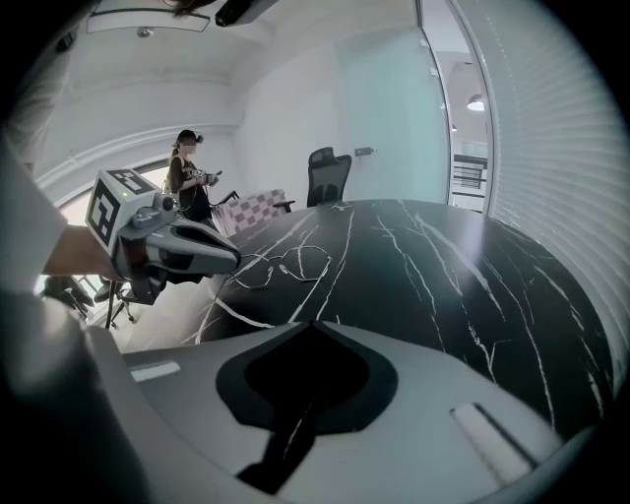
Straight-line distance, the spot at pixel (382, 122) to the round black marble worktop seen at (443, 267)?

159.7 centimetres

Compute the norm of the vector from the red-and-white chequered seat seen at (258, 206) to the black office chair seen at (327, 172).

73.2 centimetres

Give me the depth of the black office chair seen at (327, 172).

134.0 centimetres

